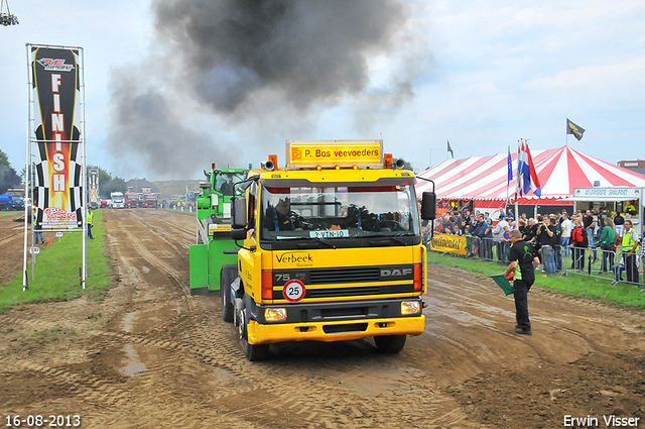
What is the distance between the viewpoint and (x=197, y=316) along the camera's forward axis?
30.4 feet

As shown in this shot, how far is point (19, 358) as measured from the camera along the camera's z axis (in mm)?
6828

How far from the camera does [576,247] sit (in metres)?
12.9

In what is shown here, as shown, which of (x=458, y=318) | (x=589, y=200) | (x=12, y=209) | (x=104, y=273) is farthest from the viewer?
(x=12, y=209)

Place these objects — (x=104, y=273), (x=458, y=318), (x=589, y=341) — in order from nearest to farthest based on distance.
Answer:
(x=589, y=341) → (x=458, y=318) → (x=104, y=273)

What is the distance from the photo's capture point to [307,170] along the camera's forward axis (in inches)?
252

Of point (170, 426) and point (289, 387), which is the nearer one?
point (170, 426)

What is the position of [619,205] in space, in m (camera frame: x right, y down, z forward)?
(10.73, -0.33, 18.94)

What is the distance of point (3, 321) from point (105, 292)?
288cm

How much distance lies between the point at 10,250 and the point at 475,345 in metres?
19.0

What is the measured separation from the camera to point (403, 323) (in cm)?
615

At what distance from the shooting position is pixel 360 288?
606cm

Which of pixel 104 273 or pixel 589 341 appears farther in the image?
pixel 104 273

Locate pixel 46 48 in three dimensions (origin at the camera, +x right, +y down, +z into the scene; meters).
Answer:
(-5.85, -3.51, 11.11)

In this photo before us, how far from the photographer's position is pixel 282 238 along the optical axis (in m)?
5.95

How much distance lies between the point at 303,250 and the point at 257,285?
26.2 inches

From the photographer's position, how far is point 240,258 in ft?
24.8

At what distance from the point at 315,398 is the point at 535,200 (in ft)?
55.8

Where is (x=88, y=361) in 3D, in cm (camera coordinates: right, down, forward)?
(-298, 187, 666)

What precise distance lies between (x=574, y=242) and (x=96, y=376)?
39.7 feet

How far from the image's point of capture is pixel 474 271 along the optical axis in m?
14.4

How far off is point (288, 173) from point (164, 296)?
6.32 m

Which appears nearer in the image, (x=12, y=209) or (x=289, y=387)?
(x=289, y=387)
